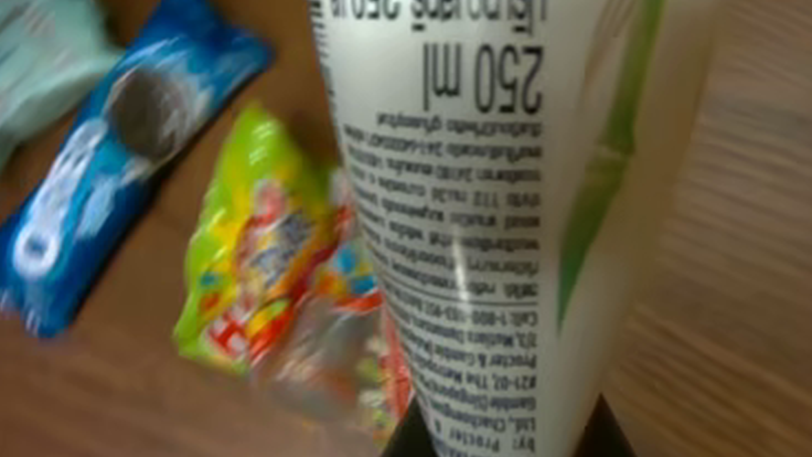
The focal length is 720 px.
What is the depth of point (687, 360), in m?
0.33
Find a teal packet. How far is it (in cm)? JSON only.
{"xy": [36, 56], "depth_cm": 35.9}
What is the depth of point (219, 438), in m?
0.37
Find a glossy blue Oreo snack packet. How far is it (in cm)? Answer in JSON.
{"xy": [193, 56], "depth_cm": 34.8}
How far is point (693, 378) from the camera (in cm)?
32.8
